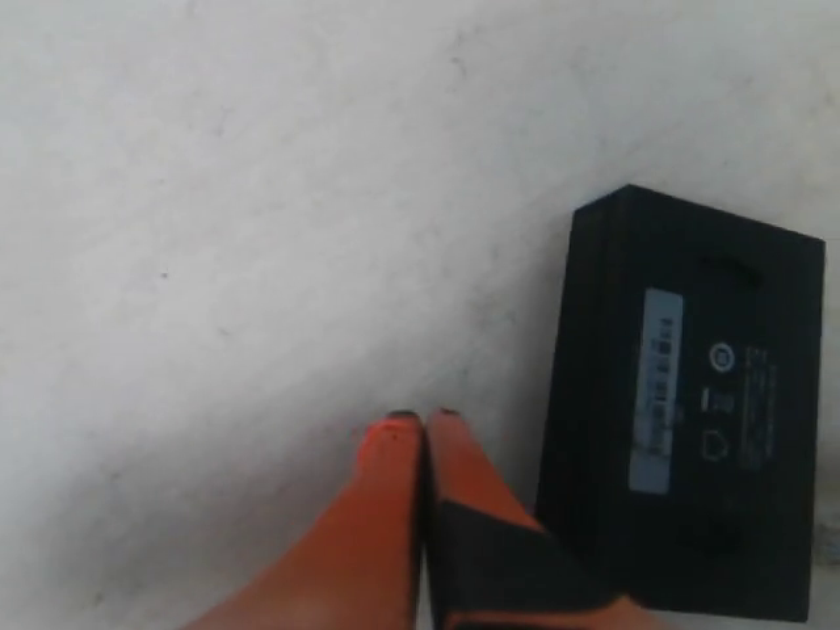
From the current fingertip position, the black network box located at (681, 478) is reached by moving 4.9 centimetres right, 0.7 centimetres down and 0.3 centimetres forward.
